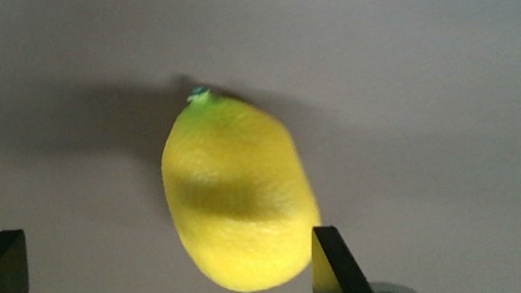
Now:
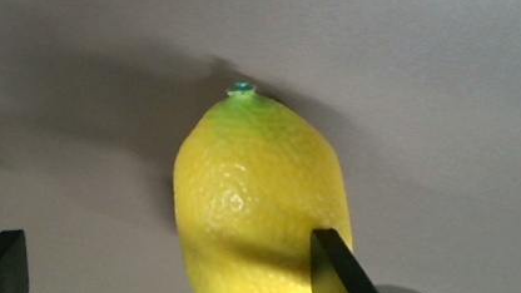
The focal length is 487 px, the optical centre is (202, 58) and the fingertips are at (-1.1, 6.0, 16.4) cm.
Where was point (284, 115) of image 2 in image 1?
[235, 107]
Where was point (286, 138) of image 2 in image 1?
[236, 124]
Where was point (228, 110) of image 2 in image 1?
[190, 112]
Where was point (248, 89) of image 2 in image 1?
[203, 92]
